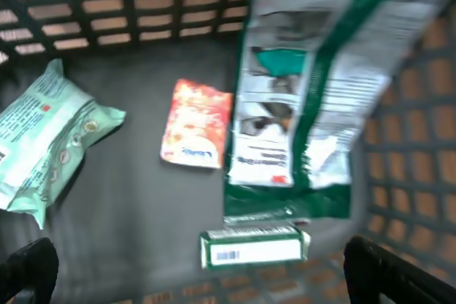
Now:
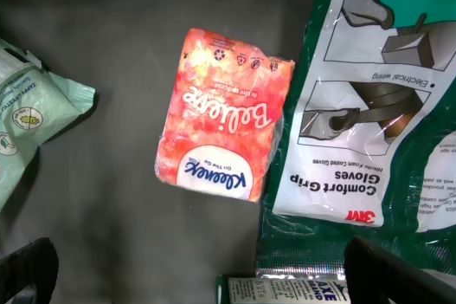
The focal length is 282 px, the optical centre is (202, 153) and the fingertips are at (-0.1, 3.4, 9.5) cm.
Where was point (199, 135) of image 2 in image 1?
[186, 130]
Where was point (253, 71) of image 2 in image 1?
[211, 97]
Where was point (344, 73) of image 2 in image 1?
[255, 97]
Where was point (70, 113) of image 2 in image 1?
[111, 125]
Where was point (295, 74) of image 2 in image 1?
[232, 99]
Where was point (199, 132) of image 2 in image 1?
[186, 128]
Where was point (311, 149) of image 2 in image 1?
[247, 140]
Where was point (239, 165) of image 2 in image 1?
[209, 146]
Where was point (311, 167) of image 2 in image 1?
[248, 150]
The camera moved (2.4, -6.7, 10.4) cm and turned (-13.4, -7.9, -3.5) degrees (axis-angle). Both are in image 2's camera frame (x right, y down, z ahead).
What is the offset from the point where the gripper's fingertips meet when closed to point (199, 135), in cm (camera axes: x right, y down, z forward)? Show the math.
Match in image 1: (186, 130)
Lens distortion: small
Corrected for the turn = (186, 130) rotated by (13.4, 7.9, 3.5) degrees = (229, 61)
Disparity in y = 61 - 135 = -74 px
Pixels from centre = 61 - 153 = -92 px
Depth = (focal length * move down - pixels from centre * move ahead) / disparity = (282 * (-6.7) - (-92) * 10.4) / (-74) = (-1889.4 - (-956.8)) / (-74) = -932.6 / (-74) = 12.6 cm
Right of the camera = (x - centre x) * depth / focal length = (199 - 202) * 12.6 / 282 = -0.1 cm
Down from the camera = (y - centre y) * depth / focal length = (135 - 153) * 12.6 / 282 = -0.8 cm
From the fingertips = (right, down, depth) - fingertips = (-0.1, -0.8, 12.6) - (-0.1, 3.4, 9.5) = (0.0, -4.2, 3.1) cm
Between the fingers? no
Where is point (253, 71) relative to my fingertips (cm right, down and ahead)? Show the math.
Match in image 1: (211, 97)
Lens distortion: small
Corrected for the turn = (211, 97) rotated by (13.4, 7.9, 3.5) degrees = (259, 24)
Disparity in y = 24 - 71 = -47 px
Pixels from centre = 24 - 153 = -129 px
Depth = (focal length * move down - pixels from centre * move ahead) / disparity = (282 * (-6.7) - (-129) * 10.4) / (-47) = (-1889.4 - (-1341.6)) / (-47) = -547.8 / (-47) = 11.7 cm
Right of the camera = (x - centre x) * depth / focal length = (253 - 202) * 11.7 / 282 = 2.1 cm
Down from the camera = (y - centre y) * depth / focal length = (71 - 153) * 11.7 / 282 = -3.4 cm
From the fingertips = (right, down, depth) - fingertips = (2.1, -3.4, 11.7) - (-0.1, 3.4, 9.5) = (2.2, -6.8, 2.2) cm
Between the fingers? no
